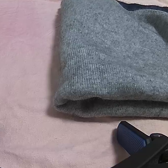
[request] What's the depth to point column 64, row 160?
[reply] 4.5 inches.
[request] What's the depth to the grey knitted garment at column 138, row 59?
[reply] 6.3 inches.
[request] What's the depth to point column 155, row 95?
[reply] 4.9 inches.
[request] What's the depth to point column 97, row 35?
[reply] 6.6 inches.
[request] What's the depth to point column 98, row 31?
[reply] 6.8 inches.
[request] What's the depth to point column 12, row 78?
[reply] 6.9 inches.
